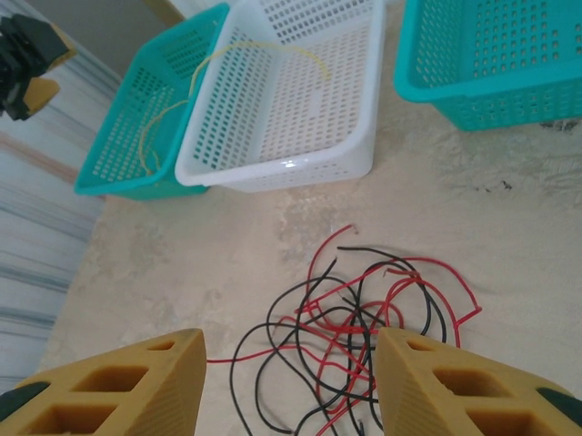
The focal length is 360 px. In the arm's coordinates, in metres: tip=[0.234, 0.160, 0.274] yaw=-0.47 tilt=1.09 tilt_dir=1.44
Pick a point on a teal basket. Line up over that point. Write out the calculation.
Teal basket: pixel (494, 63)
Where the gripper would land: (468, 398)
Error right in the picture ≈ 0.103 m
Error up in the picture ≈ 0.327 m
Picture right, in the arm's axes = (cos(yaw), sin(yaw)) = (cos(-0.47), sin(-0.47)) = (0.892, -0.453)
Picture up, in the arm's axes = (-sin(yaw), cos(yaw)) = (0.453, 0.892)
Move = error right × picture right + error up × picture up = 0.103 × (0.892, -0.453) + 0.327 × (0.453, 0.892) = (0.240, 0.245) m
New position = tip + move = (0.234, 0.160) + (0.240, 0.245) = (0.474, 0.405) m
Distance to move = √(0.240² + 0.245²) = 0.343 m
Already lined up (within 0.02 m)? 0.343 ≥ 0.02, so no
